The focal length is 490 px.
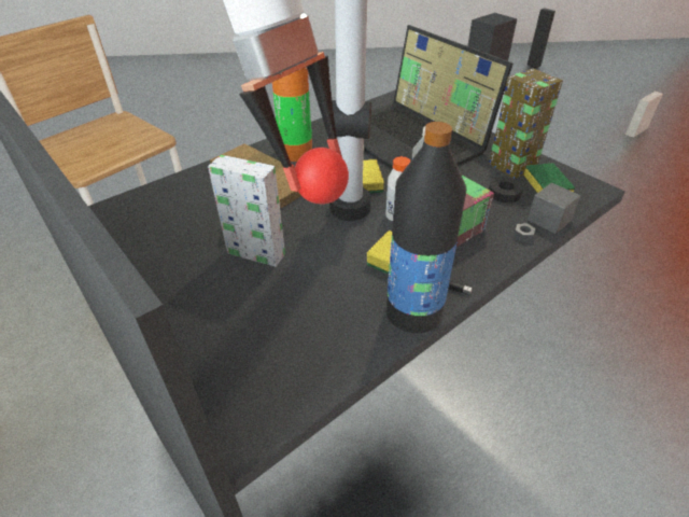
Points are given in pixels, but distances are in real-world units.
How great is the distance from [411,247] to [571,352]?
1357 mm

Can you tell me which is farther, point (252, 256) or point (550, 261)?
point (550, 261)

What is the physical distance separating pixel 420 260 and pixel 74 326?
1649 mm

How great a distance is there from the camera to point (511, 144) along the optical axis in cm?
100.5

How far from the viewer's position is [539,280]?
198.9cm

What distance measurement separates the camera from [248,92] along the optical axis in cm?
46.0

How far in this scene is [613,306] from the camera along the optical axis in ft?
6.173

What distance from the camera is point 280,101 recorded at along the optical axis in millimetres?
1006

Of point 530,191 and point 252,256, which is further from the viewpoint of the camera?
point 530,191

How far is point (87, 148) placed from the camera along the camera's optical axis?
6.221 ft

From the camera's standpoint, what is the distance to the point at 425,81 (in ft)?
3.868

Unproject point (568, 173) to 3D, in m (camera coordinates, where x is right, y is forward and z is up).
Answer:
(0.484, 1.049, 0.182)

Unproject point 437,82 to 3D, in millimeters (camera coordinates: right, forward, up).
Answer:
(220, 1151, 417)

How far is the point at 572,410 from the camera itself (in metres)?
1.552

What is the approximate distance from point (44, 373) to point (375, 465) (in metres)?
1.167

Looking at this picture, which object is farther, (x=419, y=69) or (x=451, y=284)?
(x=419, y=69)

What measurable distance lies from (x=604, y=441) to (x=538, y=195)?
3.253 ft
